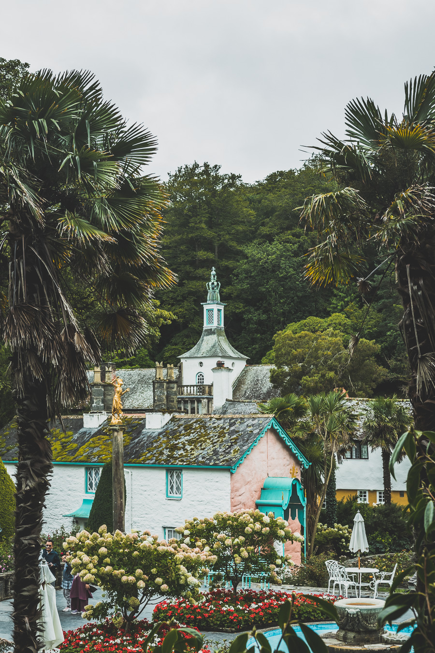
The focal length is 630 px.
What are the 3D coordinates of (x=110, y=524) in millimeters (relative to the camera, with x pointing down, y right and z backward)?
(6313, -3415, -20031)

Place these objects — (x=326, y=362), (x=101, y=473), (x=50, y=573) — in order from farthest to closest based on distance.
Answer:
(x=326, y=362) → (x=101, y=473) → (x=50, y=573)

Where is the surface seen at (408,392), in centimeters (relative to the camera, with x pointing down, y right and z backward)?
(90, 262, -861)

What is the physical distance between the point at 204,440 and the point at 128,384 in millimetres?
27753

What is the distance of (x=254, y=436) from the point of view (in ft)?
72.1

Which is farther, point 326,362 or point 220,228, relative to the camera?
point 220,228

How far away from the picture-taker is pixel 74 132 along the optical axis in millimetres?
9656

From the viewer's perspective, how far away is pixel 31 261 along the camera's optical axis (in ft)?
31.0

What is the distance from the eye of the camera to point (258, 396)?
47.8 metres

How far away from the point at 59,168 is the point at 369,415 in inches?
952

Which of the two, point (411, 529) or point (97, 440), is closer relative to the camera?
point (411, 529)

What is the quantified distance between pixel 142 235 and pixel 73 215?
1.68m

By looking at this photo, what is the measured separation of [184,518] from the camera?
22.1m

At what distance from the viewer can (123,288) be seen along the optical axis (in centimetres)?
1161

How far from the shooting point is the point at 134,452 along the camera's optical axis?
23.9 meters

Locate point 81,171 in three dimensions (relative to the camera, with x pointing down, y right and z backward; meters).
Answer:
(-2.38, -2.09, -9.69)

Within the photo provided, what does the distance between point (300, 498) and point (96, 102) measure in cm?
1737

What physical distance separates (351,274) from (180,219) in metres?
55.0

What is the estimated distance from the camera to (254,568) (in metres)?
14.7

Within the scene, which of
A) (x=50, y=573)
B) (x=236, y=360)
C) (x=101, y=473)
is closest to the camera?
(x=50, y=573)

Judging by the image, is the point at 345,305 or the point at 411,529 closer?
the point at 411,529

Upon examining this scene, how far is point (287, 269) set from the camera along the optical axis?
58344 millimetres

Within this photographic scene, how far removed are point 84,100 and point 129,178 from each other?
153 centimetres
